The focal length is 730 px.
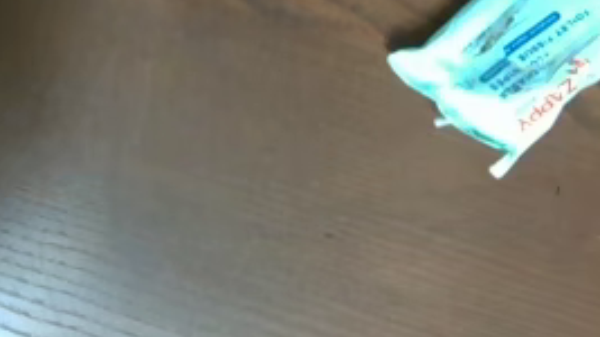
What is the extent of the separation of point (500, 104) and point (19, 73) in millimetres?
223

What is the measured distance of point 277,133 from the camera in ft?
1.168

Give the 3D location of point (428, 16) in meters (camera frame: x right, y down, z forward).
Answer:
(0.063, -0.075, 0.369)

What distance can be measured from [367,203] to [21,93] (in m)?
0.174

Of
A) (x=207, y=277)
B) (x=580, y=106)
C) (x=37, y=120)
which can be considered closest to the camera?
(x=37, y=120)

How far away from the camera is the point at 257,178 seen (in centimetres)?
35.6

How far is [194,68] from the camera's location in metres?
0.344

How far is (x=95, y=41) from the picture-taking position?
33.2 cm

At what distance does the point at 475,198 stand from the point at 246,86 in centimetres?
13.3

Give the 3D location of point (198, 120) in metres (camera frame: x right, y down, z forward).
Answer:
(-0.049, -0.023, 0.346)

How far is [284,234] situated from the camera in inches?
14.22

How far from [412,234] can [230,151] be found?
0.340ft

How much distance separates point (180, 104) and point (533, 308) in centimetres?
21.7

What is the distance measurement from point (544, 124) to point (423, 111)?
58mm

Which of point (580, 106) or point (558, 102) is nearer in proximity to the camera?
point (558, 102)

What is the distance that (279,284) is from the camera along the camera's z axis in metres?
0.363

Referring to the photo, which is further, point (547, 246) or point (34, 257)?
point (547, 246)

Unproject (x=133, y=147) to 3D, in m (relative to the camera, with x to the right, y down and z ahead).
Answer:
(-0.079, -0.010, 0.340)

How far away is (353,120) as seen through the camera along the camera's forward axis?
365mm

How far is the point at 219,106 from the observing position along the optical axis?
13.70 inches

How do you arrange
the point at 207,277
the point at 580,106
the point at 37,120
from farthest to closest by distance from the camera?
1. the point at 580,106
2. the point at 207,277
3. the point at 37,120

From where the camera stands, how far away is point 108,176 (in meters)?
0.338
